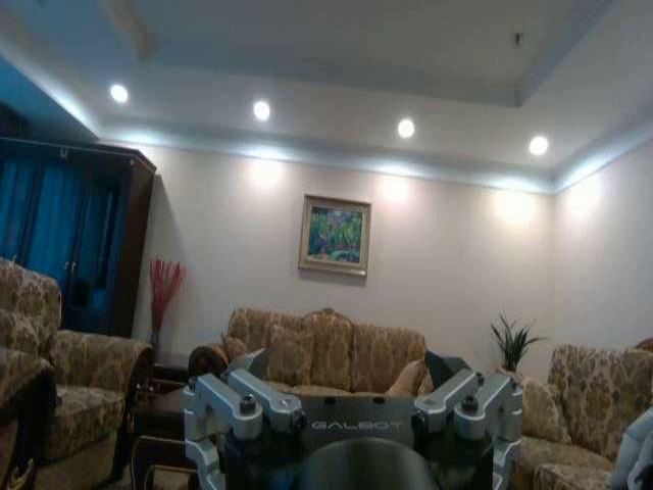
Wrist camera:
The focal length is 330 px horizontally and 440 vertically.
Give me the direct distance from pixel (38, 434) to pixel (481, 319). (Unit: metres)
Roughly 3.81 meters.
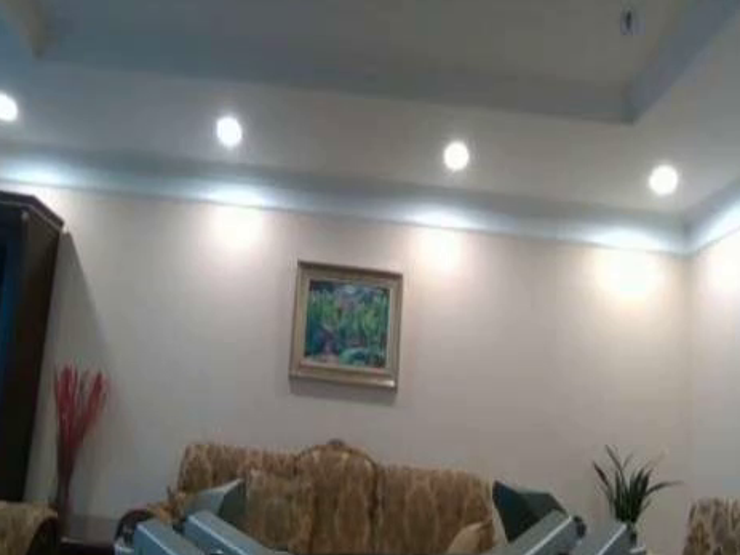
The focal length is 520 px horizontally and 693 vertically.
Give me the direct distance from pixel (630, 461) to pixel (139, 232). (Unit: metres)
Roughly 3.87 meters.
